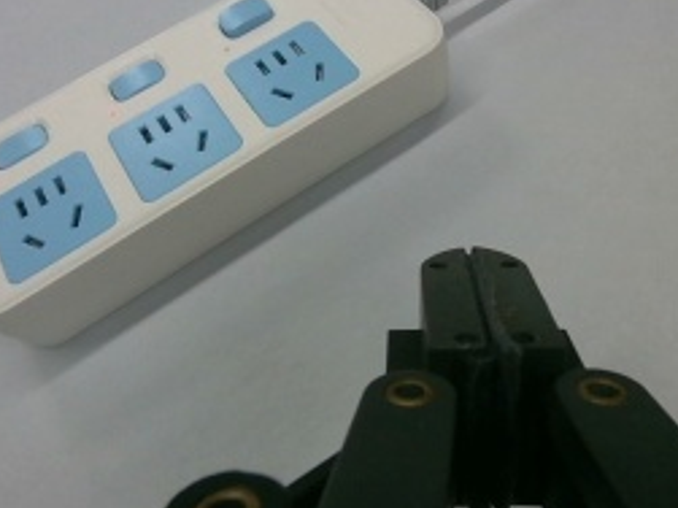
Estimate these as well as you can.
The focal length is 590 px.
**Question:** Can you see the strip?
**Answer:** yes

